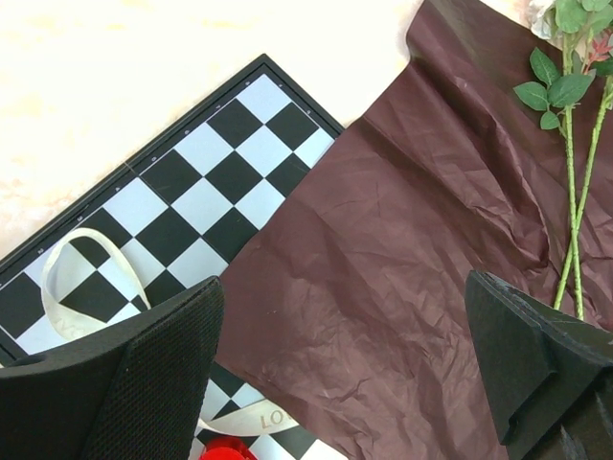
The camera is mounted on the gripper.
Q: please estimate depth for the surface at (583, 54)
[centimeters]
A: About 41.5cm.
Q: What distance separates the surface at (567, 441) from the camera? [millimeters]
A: About 78mm.
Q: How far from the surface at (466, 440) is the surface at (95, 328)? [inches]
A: About 12.1in.
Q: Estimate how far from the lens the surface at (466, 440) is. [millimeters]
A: About 334mm.
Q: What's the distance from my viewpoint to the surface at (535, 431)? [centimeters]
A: About 9.1cm.
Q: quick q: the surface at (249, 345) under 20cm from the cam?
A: Nope.
